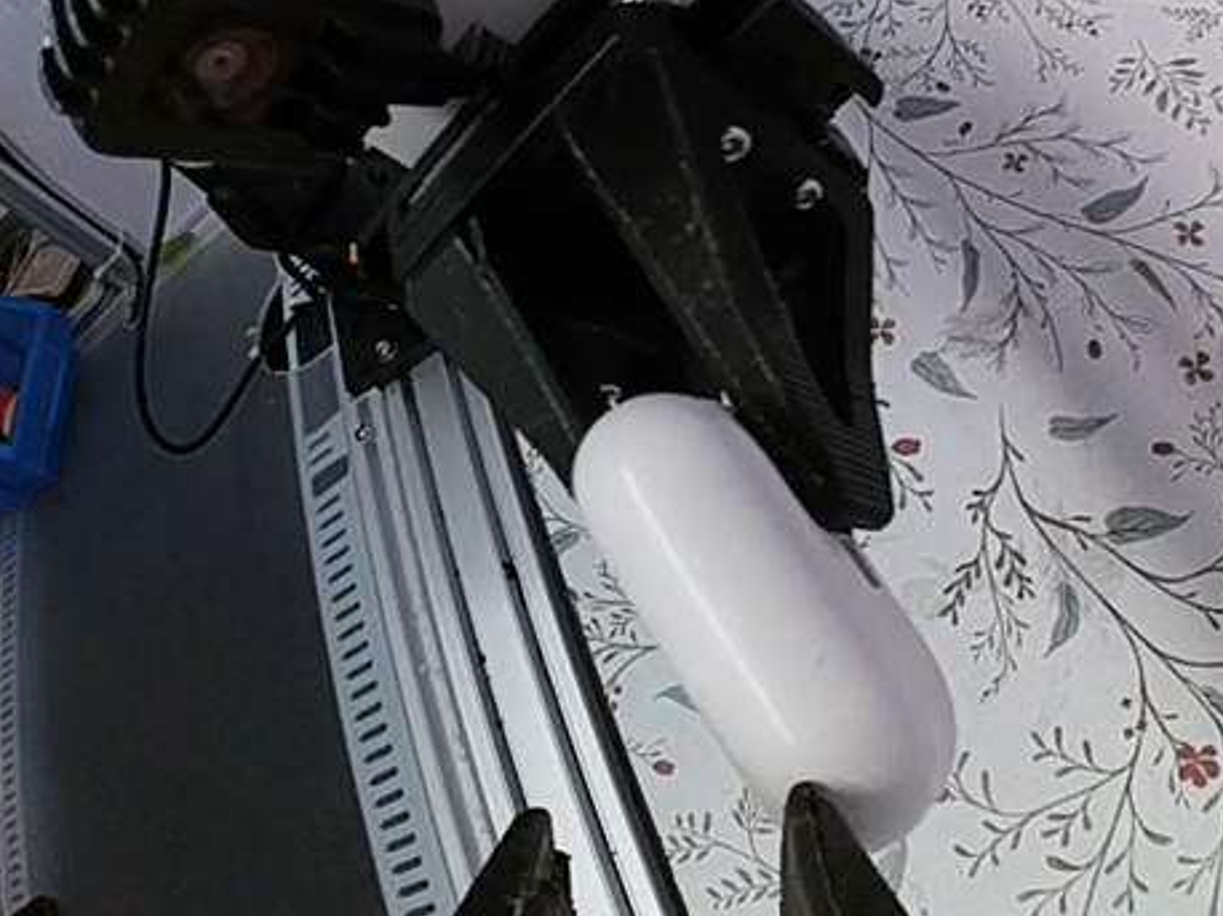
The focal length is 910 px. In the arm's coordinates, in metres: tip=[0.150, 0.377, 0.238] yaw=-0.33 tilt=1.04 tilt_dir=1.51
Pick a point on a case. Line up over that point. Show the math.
Case: pixel (751, 610)
Going straight down, the gripper lands at: (956, 842)
Offset right in the image: about 0.011 m, after correcting for the viewing angle (in raw pixels, the point is left of the landing spot)
Offset up in the image: about 0.026 m
Image right, in the arm's axes = (cos(yaw), sin(yaw)) = (cos(-0.33), sin(-0.33)) = (0.946, -0.324)
Image up, in the arm's axes = (-sin(yaw), cos(yaw)) = (0.324, 0.946)
Move = offset right * image right + offset up * image up = 0.011 * (0.946, -0.324) + 0.026 * (0.324, 0.946) = (0.019, 0.021) m
Target = tip + move = (0.150, 0.377) + (0.019, 0.021) = (0.169, 0.398) m
Distance to move = sqrt(0.019^2 + 0.021^2) = 0.028 m
Lined up before the move (within 0.02 m)? 0.028 >= 0.02, so no
